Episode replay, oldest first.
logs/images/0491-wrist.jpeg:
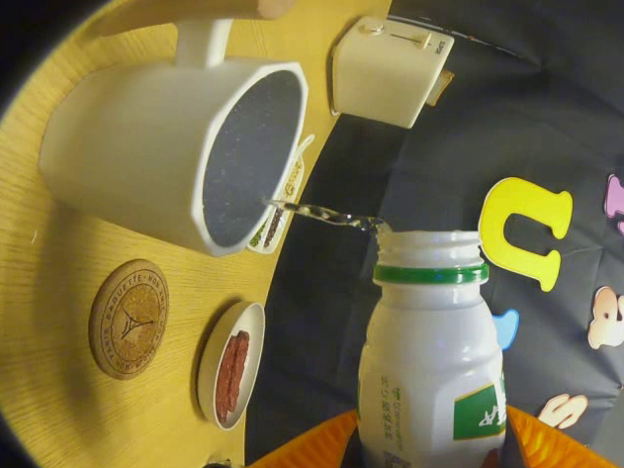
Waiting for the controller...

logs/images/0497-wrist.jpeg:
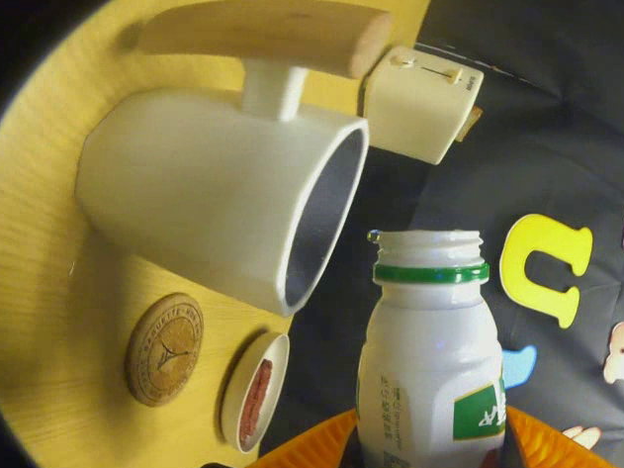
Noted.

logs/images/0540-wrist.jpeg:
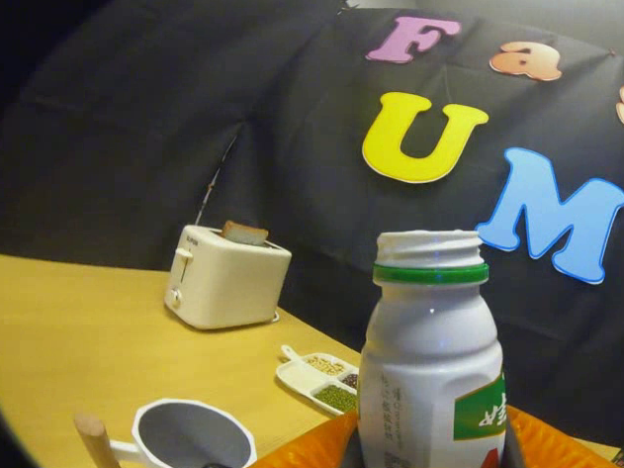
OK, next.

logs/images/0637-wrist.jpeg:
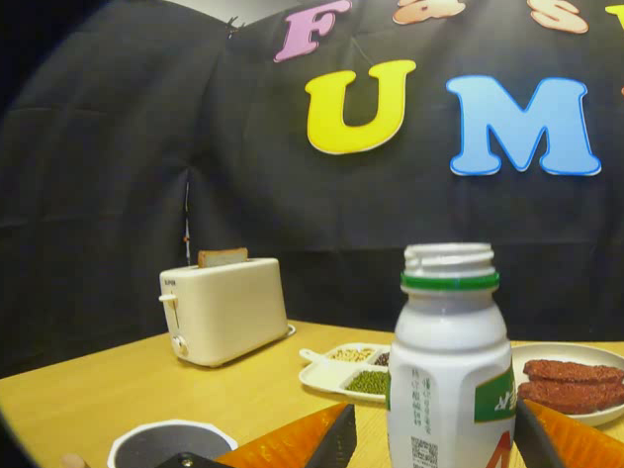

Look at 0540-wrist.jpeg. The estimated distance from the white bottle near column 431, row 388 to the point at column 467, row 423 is 1.8 cm.
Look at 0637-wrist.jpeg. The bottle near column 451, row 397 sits 8.0 cm from the camera.
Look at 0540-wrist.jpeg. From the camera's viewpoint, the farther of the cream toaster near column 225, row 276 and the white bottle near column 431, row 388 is the cream toaster.
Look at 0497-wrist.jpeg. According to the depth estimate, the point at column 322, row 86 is 30.0 cm from the camera.
